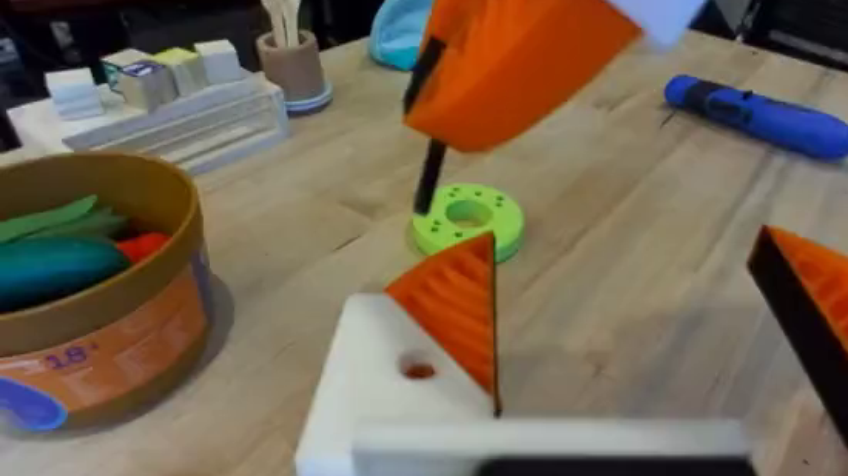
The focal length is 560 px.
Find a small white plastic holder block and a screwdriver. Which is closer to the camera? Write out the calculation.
Small white plastic holder block: pixel (221, 59), depth ≈ 51.0 cm
Screwdriver: pixel (790, 125), depth ≈ 58.5 cm
Compare the depths: 51.0 < 58.5
Closer to the camera: small white plastic holder block
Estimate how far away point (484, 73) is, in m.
0.111
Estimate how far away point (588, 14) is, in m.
0.100
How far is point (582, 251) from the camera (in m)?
0.448
